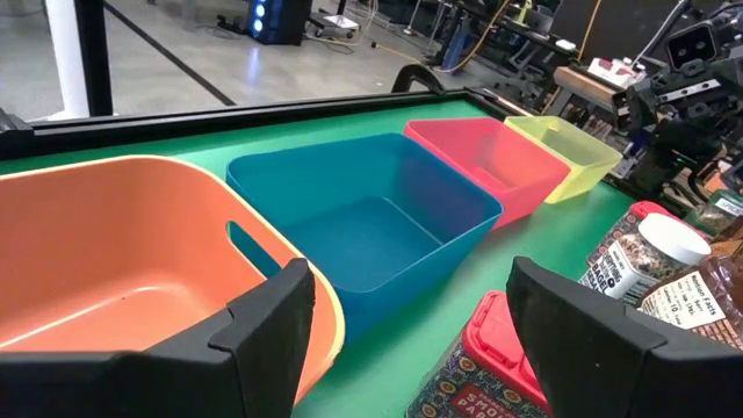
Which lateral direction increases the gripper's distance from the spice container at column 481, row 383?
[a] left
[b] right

a

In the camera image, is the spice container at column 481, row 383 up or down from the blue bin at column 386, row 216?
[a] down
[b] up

a

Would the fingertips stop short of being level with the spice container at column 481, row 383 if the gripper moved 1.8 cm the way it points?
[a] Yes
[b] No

a

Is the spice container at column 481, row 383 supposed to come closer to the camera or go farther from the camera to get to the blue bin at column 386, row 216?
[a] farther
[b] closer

a

